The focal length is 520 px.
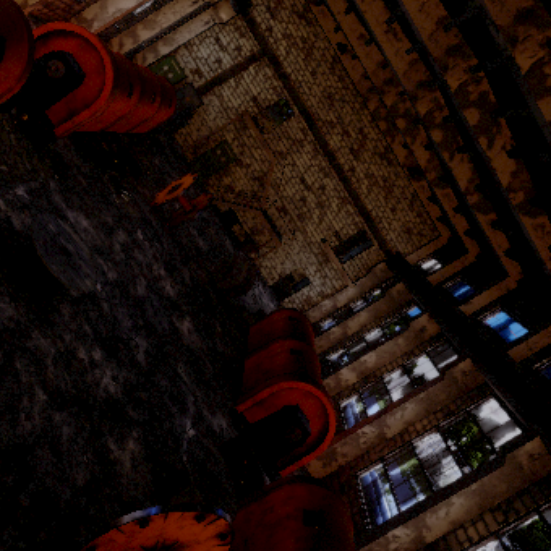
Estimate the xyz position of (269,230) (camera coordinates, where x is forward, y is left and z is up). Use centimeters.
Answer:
(2689, 25, 244)

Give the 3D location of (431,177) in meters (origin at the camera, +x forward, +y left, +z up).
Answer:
(24.49, -7.63, 4.84)

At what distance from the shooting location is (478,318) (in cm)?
2099

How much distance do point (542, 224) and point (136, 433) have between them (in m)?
13.3

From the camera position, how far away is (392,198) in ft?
96.6

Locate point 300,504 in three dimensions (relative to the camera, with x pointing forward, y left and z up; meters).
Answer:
(10.15, -0.49, -4.13)

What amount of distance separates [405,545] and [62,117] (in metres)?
13.8

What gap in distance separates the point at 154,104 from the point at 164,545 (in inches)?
601

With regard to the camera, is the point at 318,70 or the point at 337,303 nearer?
the point at 318,70

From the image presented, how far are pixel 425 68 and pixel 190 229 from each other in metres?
11.2

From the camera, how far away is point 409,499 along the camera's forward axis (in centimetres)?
3882

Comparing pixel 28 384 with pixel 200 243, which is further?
pixel 200 243

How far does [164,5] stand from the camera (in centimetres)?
2236

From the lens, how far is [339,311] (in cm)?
3031

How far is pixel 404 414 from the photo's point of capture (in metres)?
17.7

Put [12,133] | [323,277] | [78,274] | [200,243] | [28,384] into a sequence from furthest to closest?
[323,277] → [200,243] → [12,133] → [78,274] → [28,384]

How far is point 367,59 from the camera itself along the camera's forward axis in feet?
75.5

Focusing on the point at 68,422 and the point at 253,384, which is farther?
the point at 253,384

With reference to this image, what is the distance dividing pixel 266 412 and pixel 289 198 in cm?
1667

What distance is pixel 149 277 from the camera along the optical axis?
14.2 m

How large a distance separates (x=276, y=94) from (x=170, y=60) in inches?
234

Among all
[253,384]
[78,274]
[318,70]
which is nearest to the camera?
[78,274]

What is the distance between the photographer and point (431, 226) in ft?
98.0
